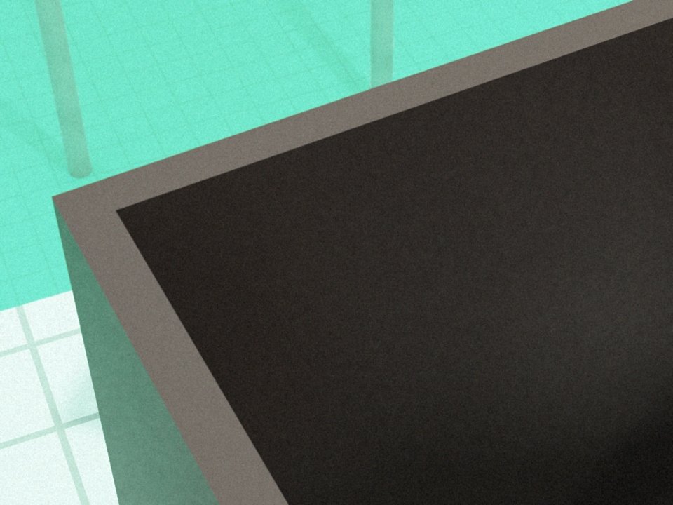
**Between the spot at pixel (531, 159) and the spot at pixel (367, 24), how much farther out is the latter, in metres? Roughly is fine. Number only.**
1.6

**Report the point-to-point distance between the spot at pixel (367, 24) and the spot at pixel (167, 203). Report lengths in metres. Roughly is fine. Number only.**
1.6

**i need the depth for the spot at pixel (9, 69)
Report lengths in metres. Roughly is fine. Number only.**
1.8

**Which is closer to the camera if you compare the spot at pixel (167, 203) and the spot at pixel (424, 68)?**
spot at pixel (167, 203)

**How far away from the viewer does the spot at pixel (23, 11) sit, in metres? Roughly is fine. Number only.**
1.9

**Say the depth of the spot at pixel (632, 434). Report lengths in metres. Roughly is fine. Number only.**
0.5

